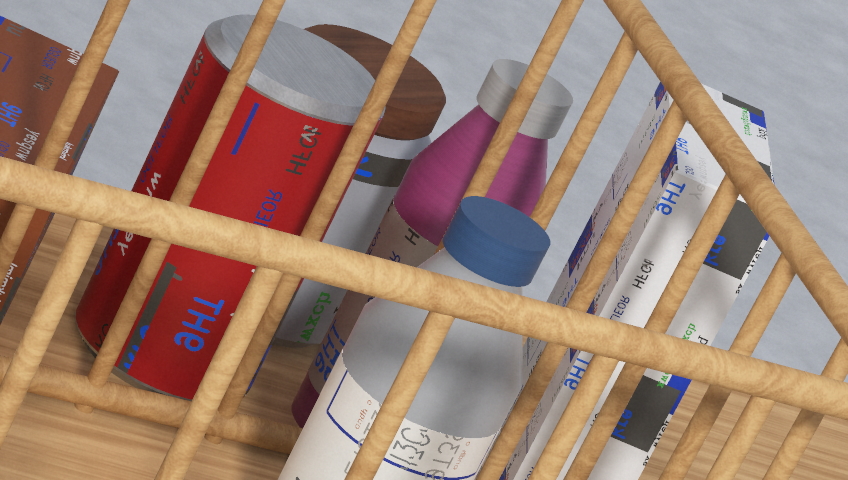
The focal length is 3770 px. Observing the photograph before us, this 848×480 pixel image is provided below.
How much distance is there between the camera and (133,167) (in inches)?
144.49

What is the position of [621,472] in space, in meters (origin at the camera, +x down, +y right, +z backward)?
(0.076, 0.065, -1.231)

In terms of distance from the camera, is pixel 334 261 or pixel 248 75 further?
pixel 248 75

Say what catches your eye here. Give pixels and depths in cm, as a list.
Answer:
- can [238,181]: 124.2 cm

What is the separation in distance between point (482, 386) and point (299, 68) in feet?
0.548

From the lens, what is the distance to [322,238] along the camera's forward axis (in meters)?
1.276

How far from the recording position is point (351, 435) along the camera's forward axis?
1.142m

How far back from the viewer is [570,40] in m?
4.571

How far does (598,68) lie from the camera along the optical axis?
4525 mm

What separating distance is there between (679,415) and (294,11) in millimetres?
2813

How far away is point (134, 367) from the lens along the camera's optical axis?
4.171 ft

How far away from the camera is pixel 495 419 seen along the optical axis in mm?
1144

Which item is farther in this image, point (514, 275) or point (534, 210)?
point (534, 210)

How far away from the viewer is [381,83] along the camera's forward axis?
3.985ft

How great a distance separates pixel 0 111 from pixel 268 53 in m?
0.093

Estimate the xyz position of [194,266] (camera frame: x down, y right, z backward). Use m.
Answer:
(0.009, -0.076, -1.255)

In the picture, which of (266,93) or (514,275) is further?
(266,93)

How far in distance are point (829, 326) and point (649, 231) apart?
9.649 feet
